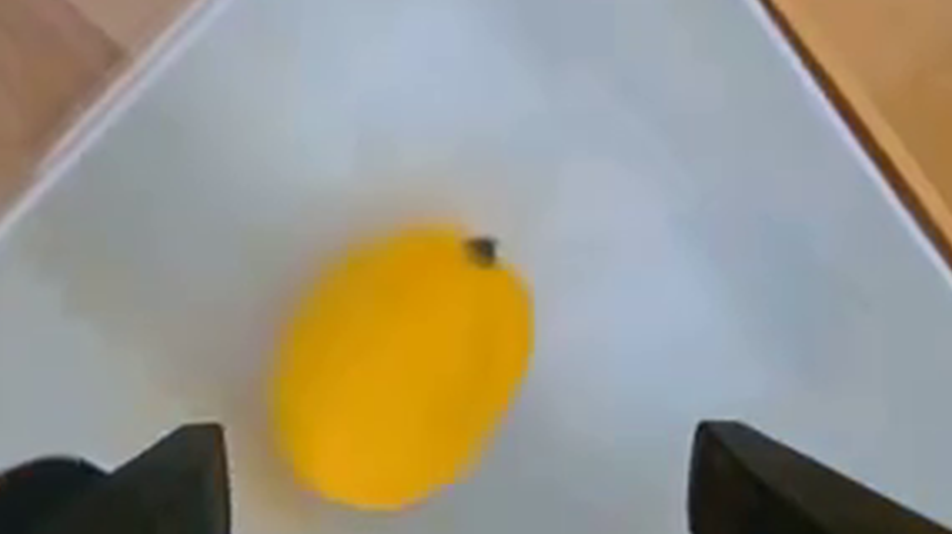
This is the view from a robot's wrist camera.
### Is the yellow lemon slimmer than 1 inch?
No.

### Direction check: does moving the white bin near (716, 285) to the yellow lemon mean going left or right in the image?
left

